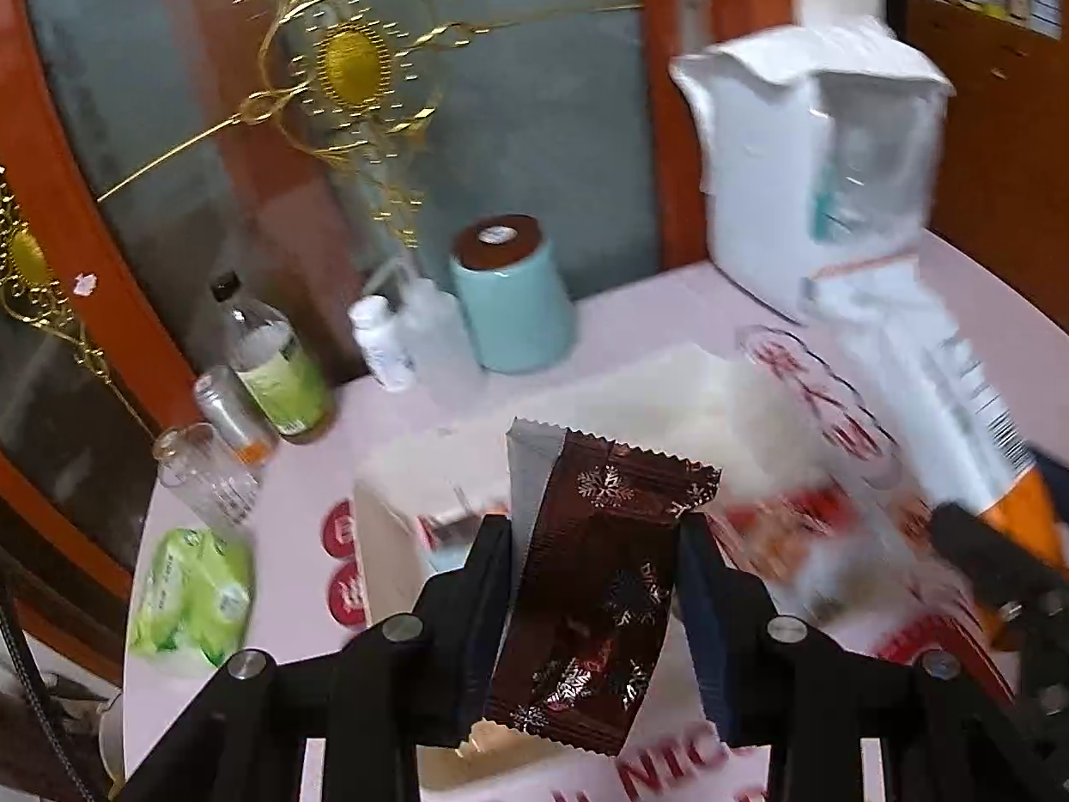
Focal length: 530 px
nearer the camera, the teal canister at pixel 505,277 or the dark brown snowflake wrapper at pixel 591,615:
the dark brown snowflake wrapper
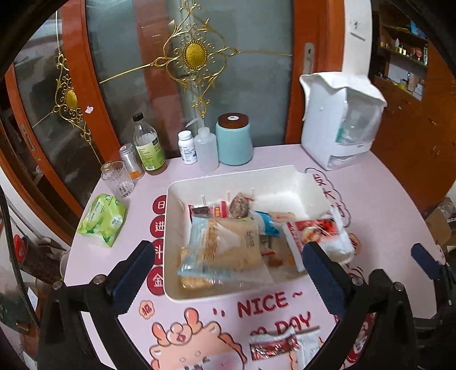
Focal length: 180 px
nearer the camera, the white dispenser box at pixel 344,106 or the teal canister at pixel 235,145:
the white dispenser box
